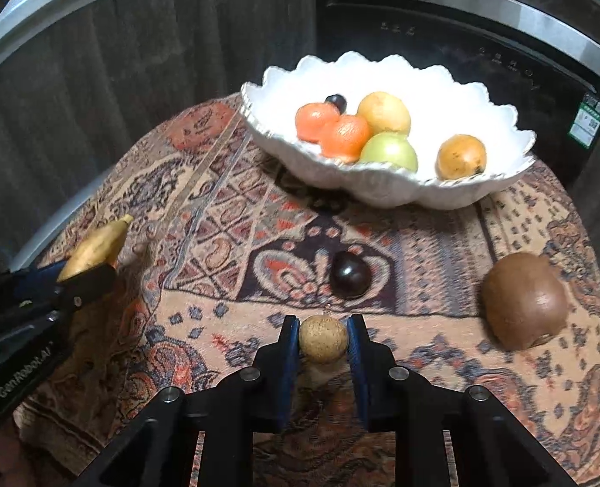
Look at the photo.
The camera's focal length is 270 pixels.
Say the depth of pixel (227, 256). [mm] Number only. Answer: 189
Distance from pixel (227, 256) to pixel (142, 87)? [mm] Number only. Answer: 401
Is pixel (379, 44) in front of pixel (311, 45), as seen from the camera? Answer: yep
